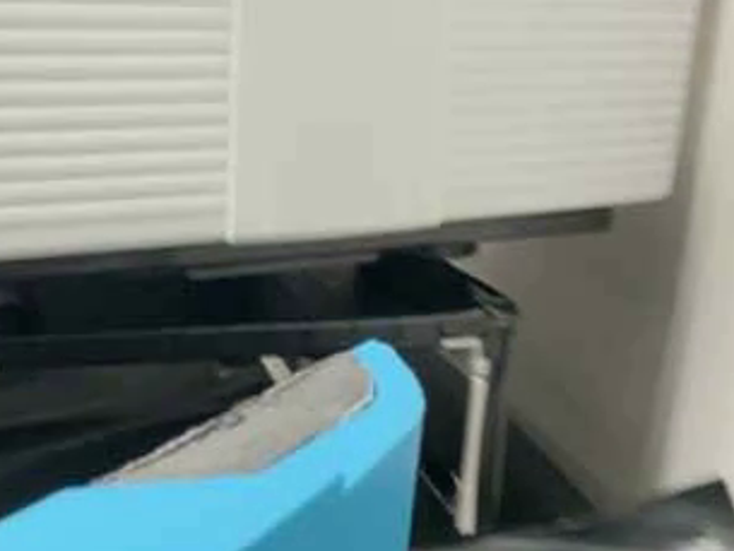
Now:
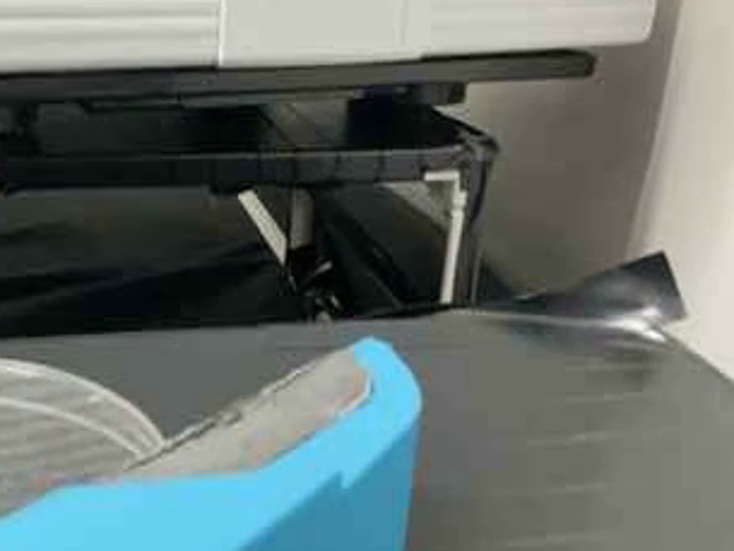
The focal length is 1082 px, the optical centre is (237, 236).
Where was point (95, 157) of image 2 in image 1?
[97, 333]
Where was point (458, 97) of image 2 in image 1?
[470, 253]
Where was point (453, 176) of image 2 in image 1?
[473, 343]
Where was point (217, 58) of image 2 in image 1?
[226, 237]
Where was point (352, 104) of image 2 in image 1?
[364, 270]
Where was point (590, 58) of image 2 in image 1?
[608, 211]
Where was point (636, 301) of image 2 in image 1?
[695, 532]
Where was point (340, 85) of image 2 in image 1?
[352, 250]
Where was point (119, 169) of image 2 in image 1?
[122, 345]
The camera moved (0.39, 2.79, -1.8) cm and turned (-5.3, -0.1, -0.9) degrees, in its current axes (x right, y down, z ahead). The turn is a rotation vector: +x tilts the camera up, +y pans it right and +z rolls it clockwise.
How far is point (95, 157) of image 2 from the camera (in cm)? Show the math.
Same point in image 1: (97, 333)
Lens distortion: small
Corrected for the turn = (97, 333) rotated by (5.3, 0.1, 0.9) degrees = (99, 230)
Disparity in y = 230 − 157 = 73 px
Pixels from centre = 230 − 236 = -6 px
Depth = (focal length × move down − pixels from centre × move ahead) / disparity = (1082 × 2.79 − (-6) × (-1.8)) / 73 = (3018.78 − 10.8) / 73 = 3007.98 / 73 = 41.2 cm
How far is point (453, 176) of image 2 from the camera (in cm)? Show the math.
Same point in image 1: (473, 343)
Lens distortion: small
Corrected for the turn = (473, 343) rotated by (5.3, 0.1, 0.9) degrees = (473, 246)
Disparity in y = 246 − 176 = 70 px
Pixels from centre = 246 − 236 = 10 px
Depth = (focal length × move down − pixels from centre × move ahead) / disparity = (1082 × 2.79 − 10 × (-1.8)) / 70 = (3018.78 − (-18)) / 70 = 3036.78 / 70 = 43.4 cm
